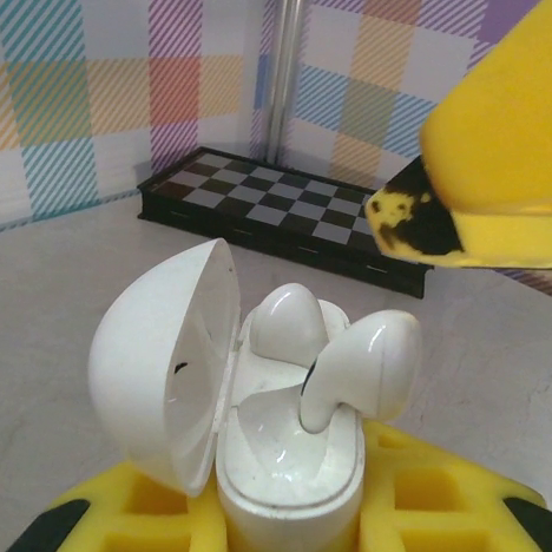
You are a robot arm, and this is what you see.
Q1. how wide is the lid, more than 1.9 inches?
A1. No

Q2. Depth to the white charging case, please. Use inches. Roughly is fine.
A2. Around 2 inches.

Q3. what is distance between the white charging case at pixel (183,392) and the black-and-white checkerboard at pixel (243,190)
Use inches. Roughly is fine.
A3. approx 22 inches

